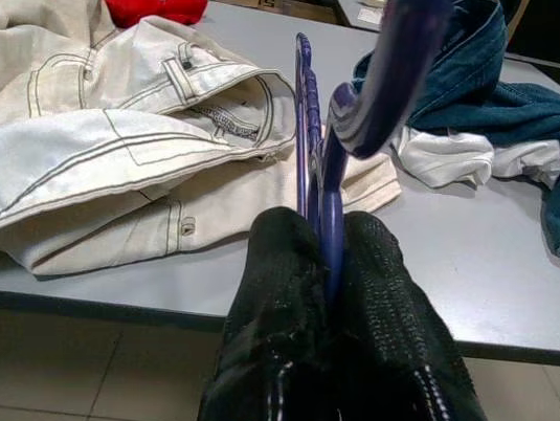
1. nearer the camera? point <513, 88> or point <7, 249>
Options: point <7, 249> | point <513, 88>
point <7, 249>
2. How far from the camera would you say point <122, 162> is?
Options: 11.1 cm | 112.2 cm | 24.0 cm | 51.9 cm
24.0 cm
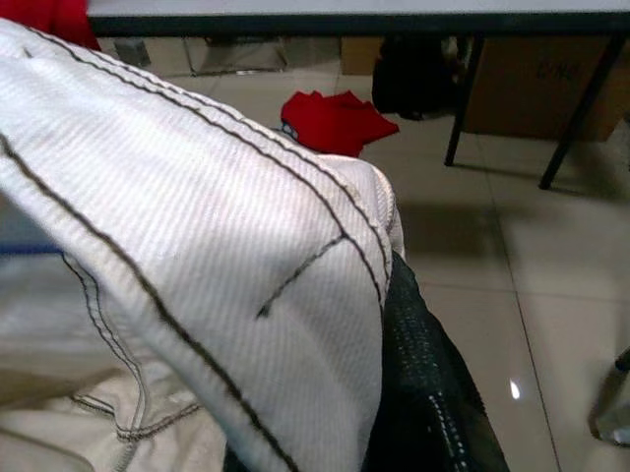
3. How far from the camera would you say point <315, 168> is?
Options: 10.5 cm | 6.7 cm
6.7 cm
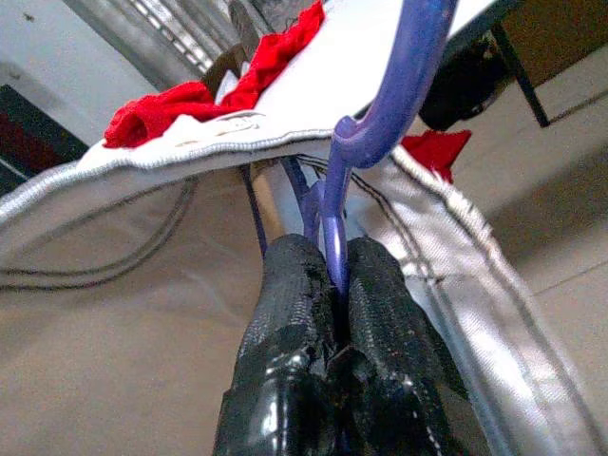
4. How far from the camera would you say point <447, 205> is?
Options: 12.2 cm | 35.3 cm | 60.0 cm | 20.7 cm
12.2 cm
